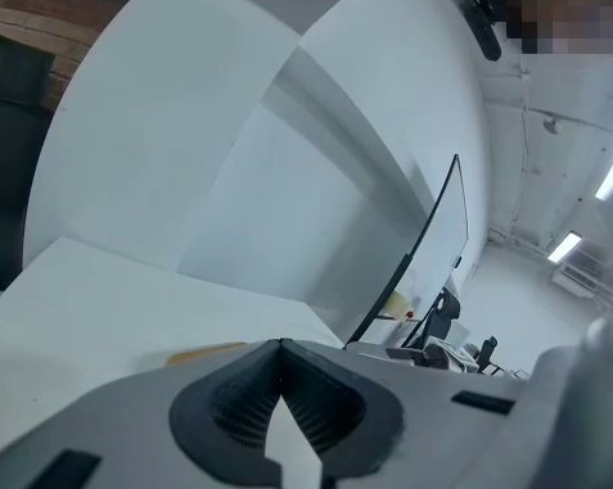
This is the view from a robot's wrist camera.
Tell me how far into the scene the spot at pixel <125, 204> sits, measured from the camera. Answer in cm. about 30.1 cm
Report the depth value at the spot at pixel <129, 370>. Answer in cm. about 15.1 cm
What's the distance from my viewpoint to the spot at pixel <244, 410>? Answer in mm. about 68 mm
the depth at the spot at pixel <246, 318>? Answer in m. about 0.426 m
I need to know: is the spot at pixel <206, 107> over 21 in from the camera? no
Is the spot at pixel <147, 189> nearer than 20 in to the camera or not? yes
